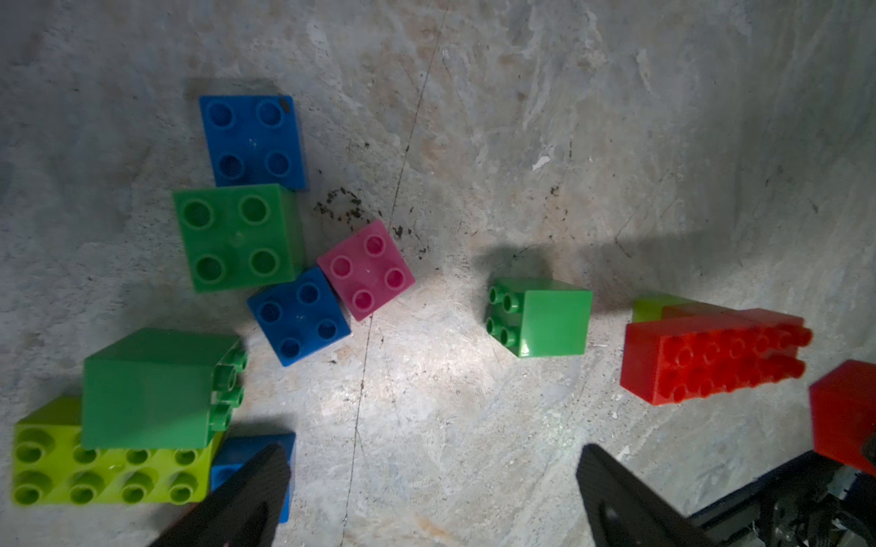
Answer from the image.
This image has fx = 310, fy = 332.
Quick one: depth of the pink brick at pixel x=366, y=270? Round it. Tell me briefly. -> Roughly 14cm from the viewpoint.
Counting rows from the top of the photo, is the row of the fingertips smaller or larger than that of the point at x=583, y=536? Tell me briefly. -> The row number is smaller for the fingertips.
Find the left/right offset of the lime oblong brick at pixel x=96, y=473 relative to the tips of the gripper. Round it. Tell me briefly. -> 13cm to the left, more or less.
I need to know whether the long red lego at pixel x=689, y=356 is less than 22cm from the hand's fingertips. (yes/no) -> Yes.
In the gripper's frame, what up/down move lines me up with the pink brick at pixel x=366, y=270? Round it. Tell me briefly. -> It's 3cm up in the gripper's frame.
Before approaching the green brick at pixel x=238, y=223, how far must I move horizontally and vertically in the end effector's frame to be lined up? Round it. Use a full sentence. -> It's 6cm to the left and 6cm up in the gripper's frame.
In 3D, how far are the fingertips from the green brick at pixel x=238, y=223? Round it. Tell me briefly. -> approx 9cm
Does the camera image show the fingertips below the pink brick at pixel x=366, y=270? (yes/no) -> Yes.
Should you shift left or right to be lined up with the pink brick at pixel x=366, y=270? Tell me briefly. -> Left, as far as I can tell.
